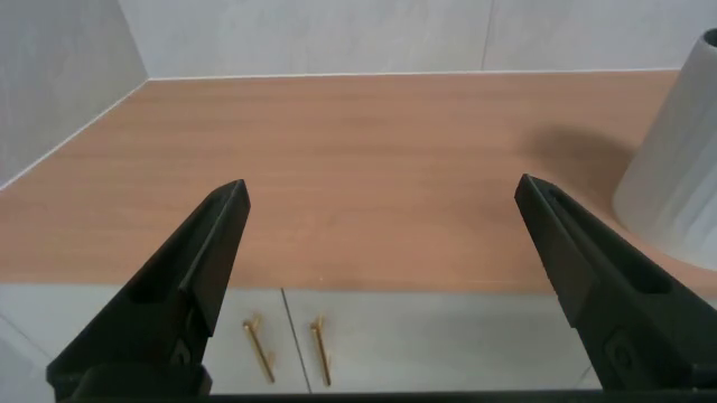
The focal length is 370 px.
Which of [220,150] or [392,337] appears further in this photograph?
[220,150]

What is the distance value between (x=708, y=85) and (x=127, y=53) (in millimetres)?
971

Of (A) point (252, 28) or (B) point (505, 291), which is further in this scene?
(A) point (252, 28)

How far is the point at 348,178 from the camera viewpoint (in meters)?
0.518

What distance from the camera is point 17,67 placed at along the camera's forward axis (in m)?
0.552

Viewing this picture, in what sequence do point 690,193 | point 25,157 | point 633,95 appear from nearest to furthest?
point 690,193
point 25,157
point 633,95

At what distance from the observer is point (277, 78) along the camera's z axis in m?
0.828

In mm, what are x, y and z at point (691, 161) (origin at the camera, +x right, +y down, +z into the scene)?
(321, -41, 342)

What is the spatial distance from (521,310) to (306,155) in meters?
0.370

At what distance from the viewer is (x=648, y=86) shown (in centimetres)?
75.3

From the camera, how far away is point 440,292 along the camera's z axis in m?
0.375

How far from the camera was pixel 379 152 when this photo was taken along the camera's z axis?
569 millimetres

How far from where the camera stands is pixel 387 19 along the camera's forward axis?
0.760m

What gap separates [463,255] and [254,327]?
0.858 ft

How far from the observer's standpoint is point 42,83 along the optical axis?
1.941ft

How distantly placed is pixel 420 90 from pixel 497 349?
1.701 feet

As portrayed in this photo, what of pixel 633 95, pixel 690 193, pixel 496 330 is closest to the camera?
pixel 690 193

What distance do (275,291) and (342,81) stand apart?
0.564 m

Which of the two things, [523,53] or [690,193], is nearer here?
[690,193]

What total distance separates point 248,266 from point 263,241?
1.57 inches

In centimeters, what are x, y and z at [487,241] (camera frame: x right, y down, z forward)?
(14.8, 4.2, 41.6)

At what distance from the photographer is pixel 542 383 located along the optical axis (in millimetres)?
554

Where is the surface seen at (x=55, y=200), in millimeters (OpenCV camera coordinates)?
(-429, -5, 499)
